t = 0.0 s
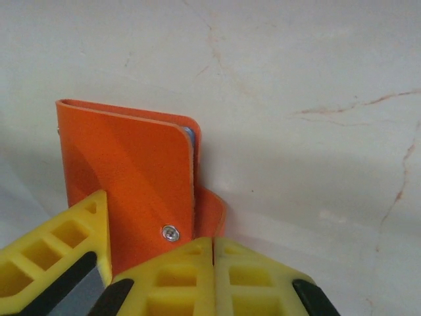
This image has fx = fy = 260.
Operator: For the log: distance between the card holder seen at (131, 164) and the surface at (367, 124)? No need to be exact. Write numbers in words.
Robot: Nine centimetres.
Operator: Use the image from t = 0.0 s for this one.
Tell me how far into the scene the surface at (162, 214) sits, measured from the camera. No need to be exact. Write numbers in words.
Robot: Eleven centimetres.
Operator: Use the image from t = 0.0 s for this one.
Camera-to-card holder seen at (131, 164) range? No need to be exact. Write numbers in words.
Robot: Eleven centimetres.
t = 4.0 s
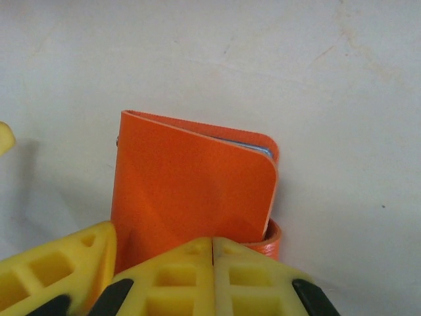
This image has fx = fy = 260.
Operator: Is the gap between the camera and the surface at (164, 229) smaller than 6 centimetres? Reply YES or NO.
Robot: NO.
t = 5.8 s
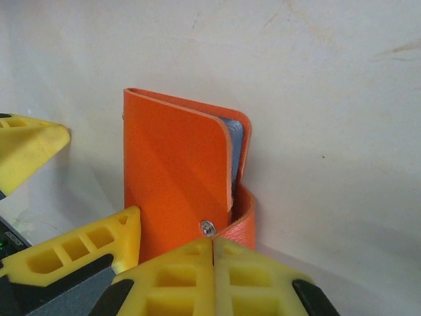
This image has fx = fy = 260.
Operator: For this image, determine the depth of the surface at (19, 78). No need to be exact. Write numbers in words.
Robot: Twenty-three centimetres.
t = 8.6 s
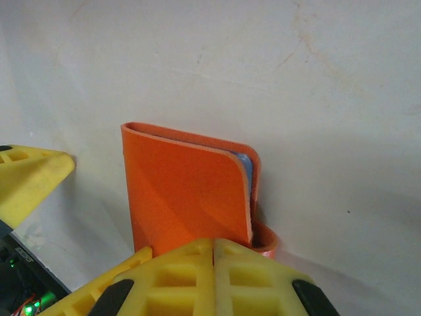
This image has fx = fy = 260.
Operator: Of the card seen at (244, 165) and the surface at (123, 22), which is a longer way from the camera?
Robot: The surface at (123, 22).
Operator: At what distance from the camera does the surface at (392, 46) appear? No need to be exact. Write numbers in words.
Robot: Seven centimetres.
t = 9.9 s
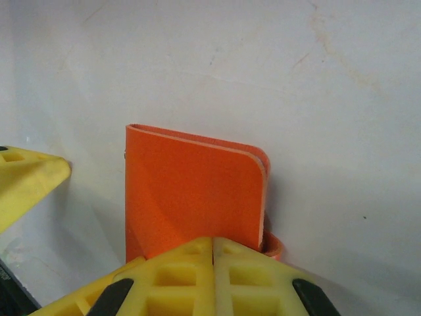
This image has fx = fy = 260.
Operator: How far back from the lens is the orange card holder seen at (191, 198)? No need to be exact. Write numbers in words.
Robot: Ten centimetres.
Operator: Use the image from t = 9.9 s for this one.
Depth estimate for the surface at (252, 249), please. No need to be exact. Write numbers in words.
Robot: Eight centimetres.
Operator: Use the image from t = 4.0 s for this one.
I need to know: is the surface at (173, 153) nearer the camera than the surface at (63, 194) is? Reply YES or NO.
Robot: YES.
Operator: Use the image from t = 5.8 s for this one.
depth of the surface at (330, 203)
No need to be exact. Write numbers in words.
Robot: Nine centimetres.
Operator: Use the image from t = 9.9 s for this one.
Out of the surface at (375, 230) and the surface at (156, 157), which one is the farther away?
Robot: The surface at (156, 157).
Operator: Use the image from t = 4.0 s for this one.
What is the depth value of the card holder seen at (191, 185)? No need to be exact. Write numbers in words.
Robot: Ten centimetres.
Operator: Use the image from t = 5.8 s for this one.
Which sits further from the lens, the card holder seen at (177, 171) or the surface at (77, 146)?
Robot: The surface at (77, 146).
